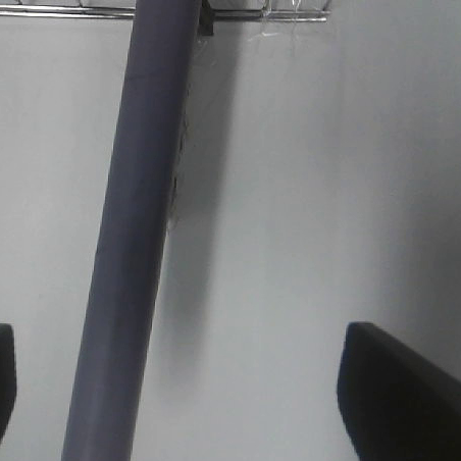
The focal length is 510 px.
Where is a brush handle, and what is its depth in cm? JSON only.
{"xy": [140, 184], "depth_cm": 20.1}
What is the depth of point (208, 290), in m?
0.329
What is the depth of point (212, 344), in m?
0.333
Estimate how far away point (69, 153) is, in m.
0.323
